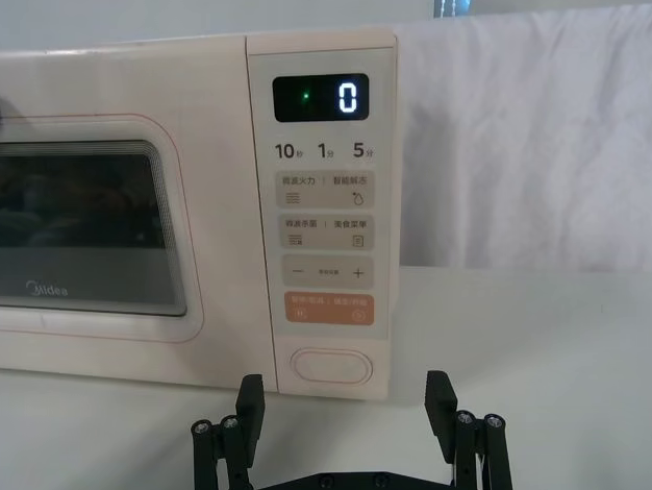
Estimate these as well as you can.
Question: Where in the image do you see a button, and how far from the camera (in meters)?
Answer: [331, 366], 0.288 metres

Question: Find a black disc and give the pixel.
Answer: I can't answer that: there isn't a black disc in the photo.

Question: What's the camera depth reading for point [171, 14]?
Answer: 0.792 metres

